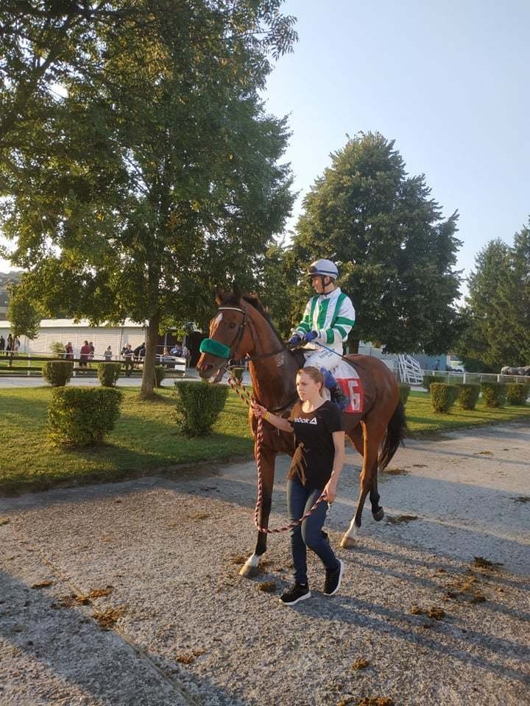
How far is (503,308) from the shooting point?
50.9 metres

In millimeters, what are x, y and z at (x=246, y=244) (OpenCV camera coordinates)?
(-625, -3615, 16062)

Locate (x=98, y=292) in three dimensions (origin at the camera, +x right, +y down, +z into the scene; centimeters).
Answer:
(-532, -194, 1538)

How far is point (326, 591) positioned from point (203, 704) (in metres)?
1.54

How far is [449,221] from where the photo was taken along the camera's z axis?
23969mm

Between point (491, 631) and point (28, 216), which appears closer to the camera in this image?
point (491, 631)

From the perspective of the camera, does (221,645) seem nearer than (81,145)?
Yes

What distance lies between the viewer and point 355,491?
7.21 metres

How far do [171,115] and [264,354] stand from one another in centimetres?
614

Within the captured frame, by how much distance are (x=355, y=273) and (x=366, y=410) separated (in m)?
16.9

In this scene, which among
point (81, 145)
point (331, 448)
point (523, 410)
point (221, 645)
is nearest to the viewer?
point (221, 645)

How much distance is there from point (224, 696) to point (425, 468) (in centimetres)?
732

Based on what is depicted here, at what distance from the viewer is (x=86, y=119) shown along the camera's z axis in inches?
317

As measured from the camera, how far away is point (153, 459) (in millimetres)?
8211

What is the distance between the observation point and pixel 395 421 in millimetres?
6531

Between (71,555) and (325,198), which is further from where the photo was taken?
(325,198)

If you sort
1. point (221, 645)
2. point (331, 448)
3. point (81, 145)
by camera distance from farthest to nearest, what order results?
1. point (81, 145)
2. point (331, 448)
3. point (221, 645)

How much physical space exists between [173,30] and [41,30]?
7.93ft

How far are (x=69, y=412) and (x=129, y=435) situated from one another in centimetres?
200

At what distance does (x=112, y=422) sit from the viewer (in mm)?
8711

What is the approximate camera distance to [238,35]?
9406 mm

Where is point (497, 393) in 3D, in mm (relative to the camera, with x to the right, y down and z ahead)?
(10911, 1913, 22594)

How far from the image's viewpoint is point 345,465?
9.14 metres
